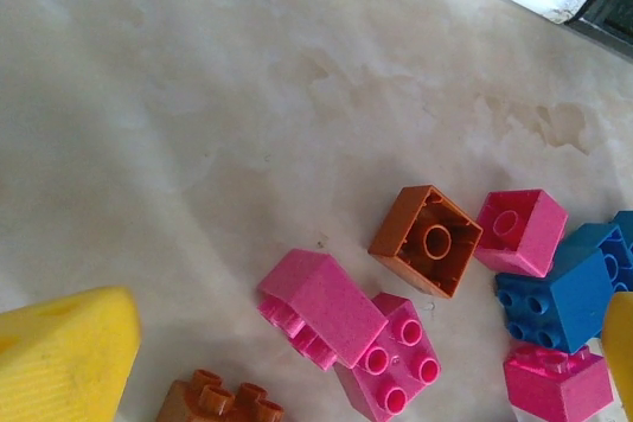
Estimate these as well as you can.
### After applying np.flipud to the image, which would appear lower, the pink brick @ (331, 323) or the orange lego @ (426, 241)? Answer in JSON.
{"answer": "the orange lego"}

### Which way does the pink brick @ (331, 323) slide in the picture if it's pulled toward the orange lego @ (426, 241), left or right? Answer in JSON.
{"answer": "right"}

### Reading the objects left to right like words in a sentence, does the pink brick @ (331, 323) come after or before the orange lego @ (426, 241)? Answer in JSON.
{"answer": "before"}

